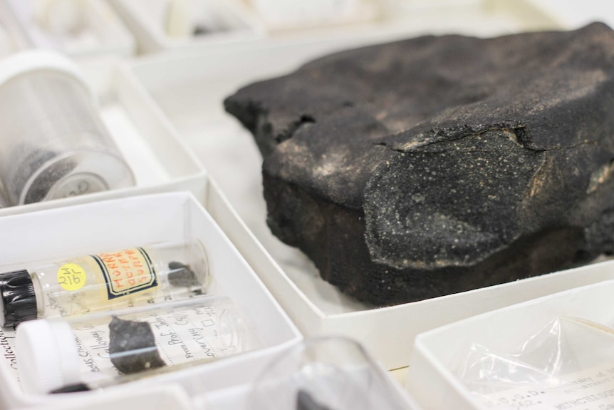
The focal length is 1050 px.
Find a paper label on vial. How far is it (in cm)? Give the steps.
Location: (167, 336)
Opposite edges: (77, 350), (229, 330)
Size in the image = sqrt((229 - 77)**2 + (350 - 330)**2) = 153 px
Real size ~ 4.7 cm
Distance = focal length * real size / size in the image = 1050 * 4.7 / 153 = 32.3 cm
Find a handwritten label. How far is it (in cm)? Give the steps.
Location: (126, 272)
Opposite edges: (98, 266), (155, 275)
Size in the image = sqrt((155 - 98)**2 + (275 - 266)**2) = 58 px
Real size ~ 1.9 cm
Distance = focal length * real size / size in the image = 1050 * 1.9 / 58 = 34.4 cm
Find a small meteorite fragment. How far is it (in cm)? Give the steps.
Location: (133, 346)
Opposite edges: (112, 318), (149, 368)
Size in the image = sqrt((149 - 112)**2 + (368 - 318)**2) = 62 px
Real size ~ 1.9 cm
Distance = focal length * real size / size in the image = 1050 * 1.9 / 62 = 32.2 cm
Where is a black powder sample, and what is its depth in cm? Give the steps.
Location: (41, 179)
Opposite edges: (11, 193), (70, 160)
Size in the image = sqrt((70 - 11)**2 + (193 - 160)**2) = 68 px
Real size ~ 2.4 cm
Distance = focal length * real size / size in the image = 1050 * 2.4 / 68 = 37.1 cm
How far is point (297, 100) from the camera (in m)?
0.410
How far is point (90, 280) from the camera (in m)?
0.338
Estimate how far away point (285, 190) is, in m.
0.378
